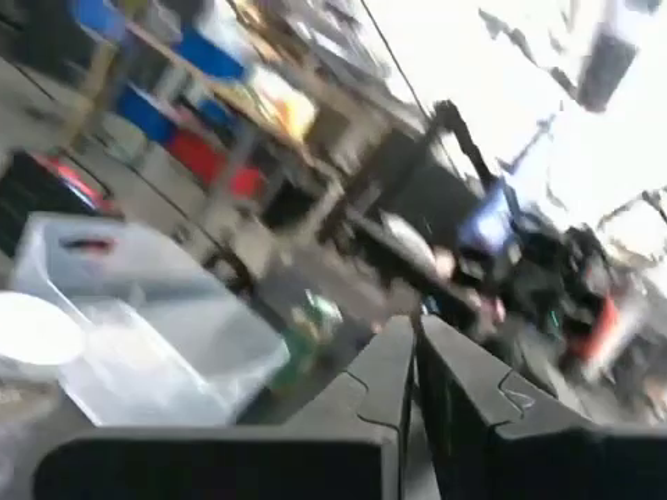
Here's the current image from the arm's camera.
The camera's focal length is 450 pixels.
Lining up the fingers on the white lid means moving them 16.8 cm left and 4.6 cm down.
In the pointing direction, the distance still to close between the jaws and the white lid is 7.4 cm.
